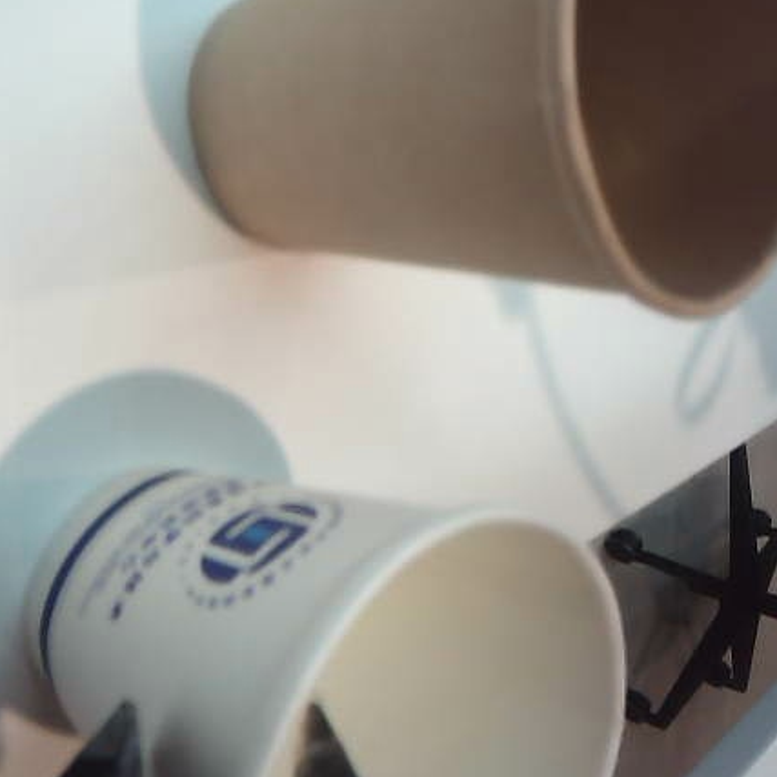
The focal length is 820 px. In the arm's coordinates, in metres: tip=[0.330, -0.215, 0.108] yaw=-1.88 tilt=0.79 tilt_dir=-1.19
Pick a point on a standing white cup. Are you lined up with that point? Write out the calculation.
Standing white cup: at (322, 641)
Spot straight below the gripper: (220, 735)
Error right in the image ≈ 0.008 m
Error up in the image ≈ 0.011 m
Image right, in the arm's axes = (cos(yaw), sin(yaw)) = (cos(-1.88), sin(-1.88)) = (-0.304, -0.953)
Image up, in the arm's axes = (-sin(yaw), cos(yaw)) = (0.953, -0.304)
Move = error right · image right + error up · image up = 0.008 · (-0.304, -0.953) + 0.011 · (0.953, -0.304) = (0.008, -0.011) m
Goal = tip + move = (0.330, -0.215) + (0.008, -0.011) = (0.338, -0.226) m
Length of the move = √(0.008² + (-0.011)²) = 0.014 m
Lined up (within 0.02 m)? 0.014 < 0.02, so yes
